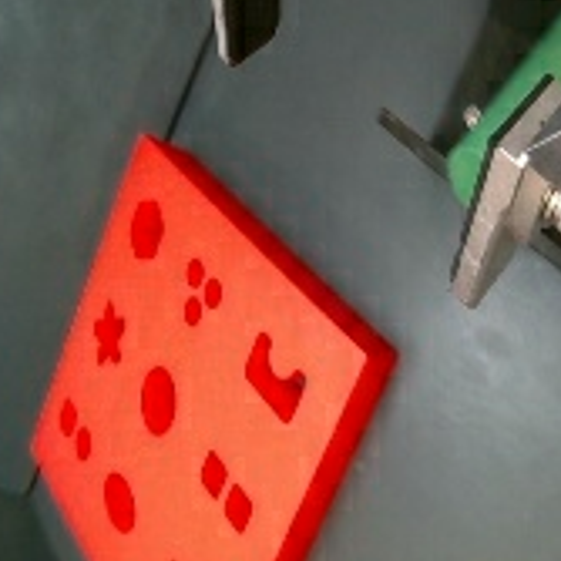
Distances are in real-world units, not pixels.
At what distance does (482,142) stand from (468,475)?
15.7 cm

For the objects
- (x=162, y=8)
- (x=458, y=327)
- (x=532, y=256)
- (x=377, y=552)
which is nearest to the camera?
(x=532, y=256)

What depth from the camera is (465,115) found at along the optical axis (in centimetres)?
30.8

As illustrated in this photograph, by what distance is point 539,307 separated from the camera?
0.956 ft

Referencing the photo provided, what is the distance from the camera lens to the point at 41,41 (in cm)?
42.3

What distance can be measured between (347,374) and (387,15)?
0.19m

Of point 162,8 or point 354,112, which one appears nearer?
point 354,112

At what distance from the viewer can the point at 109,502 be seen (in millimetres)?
414

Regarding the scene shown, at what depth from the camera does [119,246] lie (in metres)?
0.42

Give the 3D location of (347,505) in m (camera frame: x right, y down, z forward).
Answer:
(0.045, 0.112, 0.352)

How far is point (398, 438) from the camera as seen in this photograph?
1.099 ft

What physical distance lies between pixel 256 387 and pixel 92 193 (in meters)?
0.22

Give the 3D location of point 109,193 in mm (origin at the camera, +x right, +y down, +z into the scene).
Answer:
(-149, -58, 467)

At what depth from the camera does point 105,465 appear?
41.3 centimetres

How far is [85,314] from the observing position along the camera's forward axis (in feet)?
1.44

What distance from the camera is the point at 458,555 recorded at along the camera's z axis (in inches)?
12.23

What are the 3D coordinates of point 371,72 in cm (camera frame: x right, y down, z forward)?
(6.3, -10.9, 35.8)

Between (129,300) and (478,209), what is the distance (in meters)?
0.34

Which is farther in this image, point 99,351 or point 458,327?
point 99,351

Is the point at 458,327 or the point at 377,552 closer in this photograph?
the point at 458,327

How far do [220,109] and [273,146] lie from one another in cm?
6.2

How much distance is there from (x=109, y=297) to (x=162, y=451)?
10.4 centimetres

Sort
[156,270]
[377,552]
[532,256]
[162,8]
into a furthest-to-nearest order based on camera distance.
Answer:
[162,8], [156,270], [377,552], [532,256]
